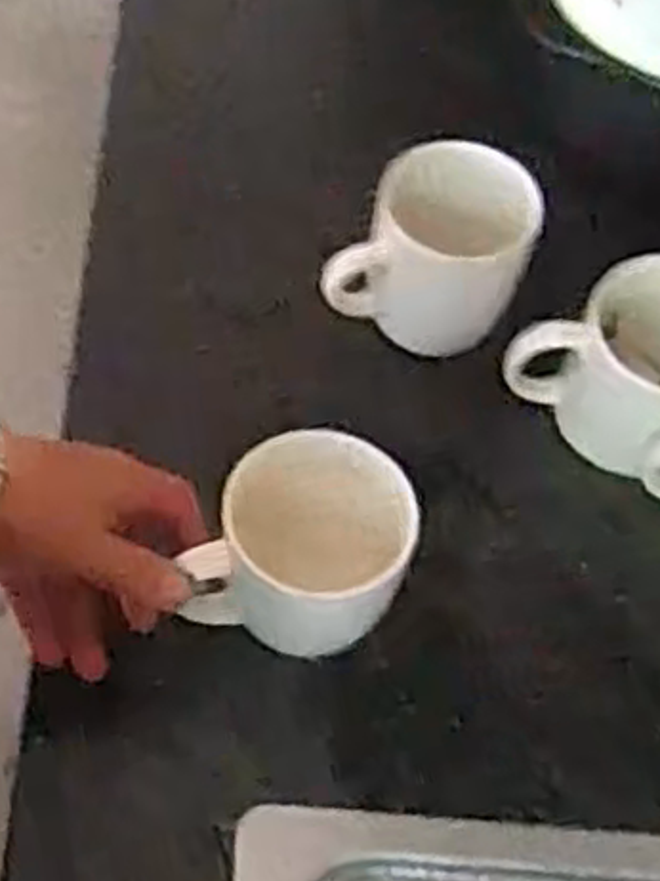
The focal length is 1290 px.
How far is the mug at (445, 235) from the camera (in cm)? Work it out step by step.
Edges: (499, 150), (387, 341)
Physical span ~ 11.0 cm
Span in pixels = sqrt((499 - 387)**2 + (341 - 150)**2) = 221 px
Distance = focal length * physical span / span in pixels = 1290 * 11.0 / 221 = 64.2 cm
